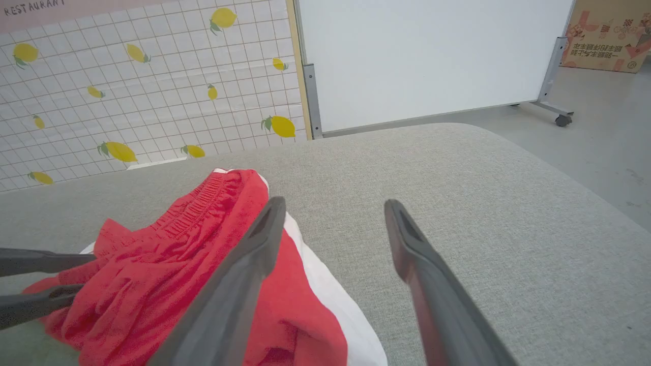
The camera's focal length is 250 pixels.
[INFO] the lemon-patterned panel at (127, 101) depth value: 31.4 inches
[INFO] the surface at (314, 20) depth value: 35.1 inches
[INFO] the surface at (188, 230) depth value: 8.9 inches
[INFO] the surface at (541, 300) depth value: 6.7 inches
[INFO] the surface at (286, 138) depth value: 37.0 inches
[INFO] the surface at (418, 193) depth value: 11.1 inches
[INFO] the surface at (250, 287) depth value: 2.8 inches
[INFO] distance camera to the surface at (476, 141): 15.2 inches
